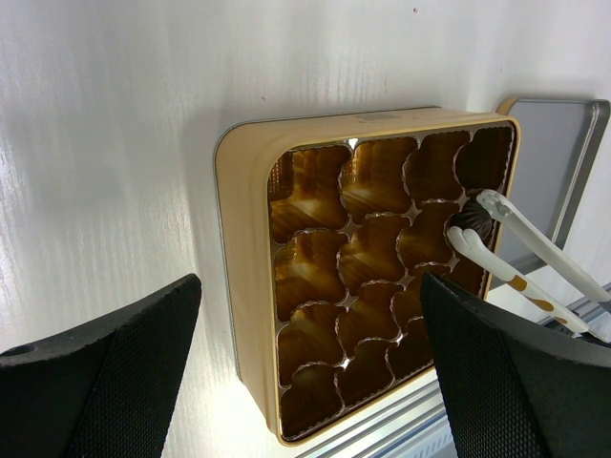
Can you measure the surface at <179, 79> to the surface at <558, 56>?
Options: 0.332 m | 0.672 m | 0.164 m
0.332 m
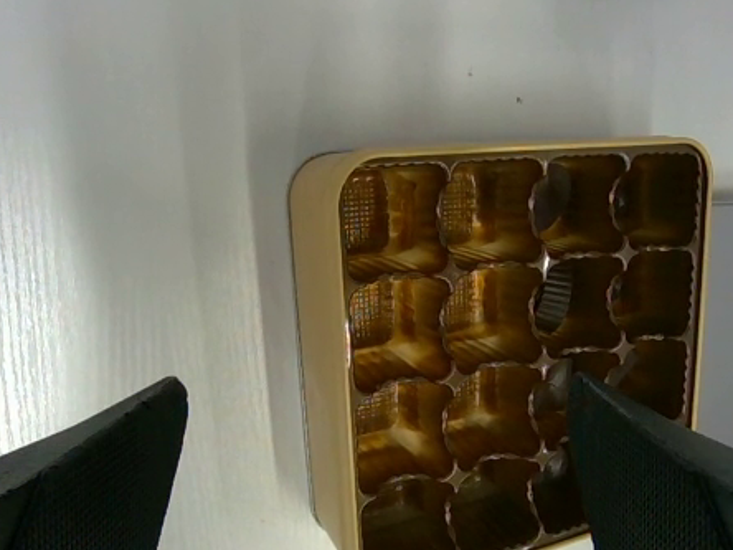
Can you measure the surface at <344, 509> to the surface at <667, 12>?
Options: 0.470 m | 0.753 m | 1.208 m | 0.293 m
0.293 m
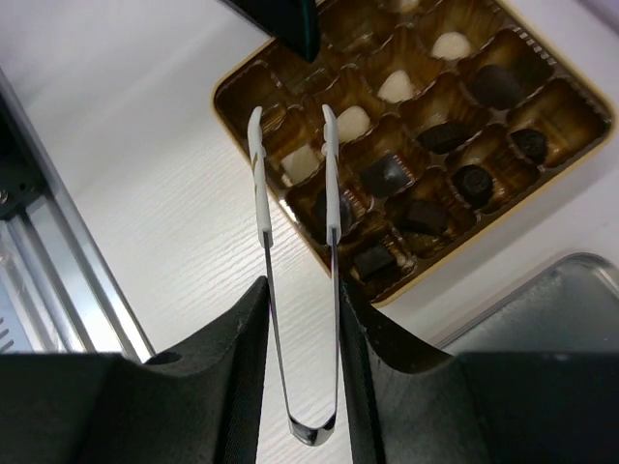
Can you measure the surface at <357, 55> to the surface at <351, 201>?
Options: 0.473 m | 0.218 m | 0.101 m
0.101 m
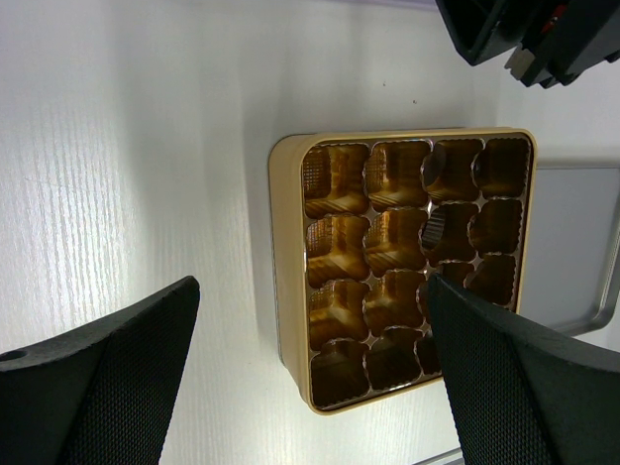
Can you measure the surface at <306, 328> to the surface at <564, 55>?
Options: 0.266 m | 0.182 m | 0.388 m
0.182 m
